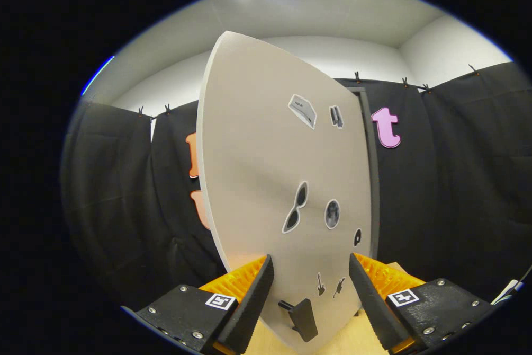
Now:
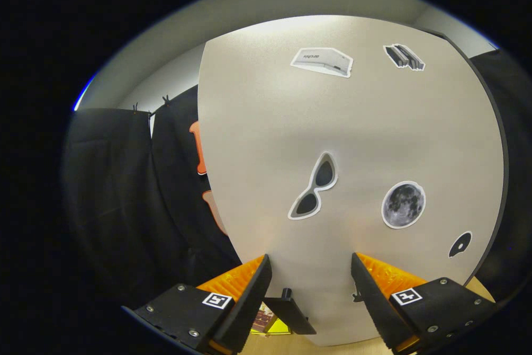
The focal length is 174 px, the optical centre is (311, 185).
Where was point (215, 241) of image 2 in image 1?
[194, 233]
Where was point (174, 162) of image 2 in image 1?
[169, 164]
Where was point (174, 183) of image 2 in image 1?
[167, 182]
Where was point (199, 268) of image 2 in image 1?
[179, 255]
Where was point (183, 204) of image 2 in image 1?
[172, 200]
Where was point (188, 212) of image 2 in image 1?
[176, 207]
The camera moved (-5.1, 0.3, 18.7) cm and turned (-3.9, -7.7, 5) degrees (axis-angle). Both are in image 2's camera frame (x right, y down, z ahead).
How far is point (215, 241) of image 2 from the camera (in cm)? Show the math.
Same point in image 1: (194, 233)
Lens distortion: too large to triangulate
Estimated depth ≈ 69.7 cm
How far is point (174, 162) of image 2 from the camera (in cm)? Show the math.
Same point in image 1: (169, 164)
Lens distortion: too large to triangulate
Estimated depth ≈ 64.7 cm
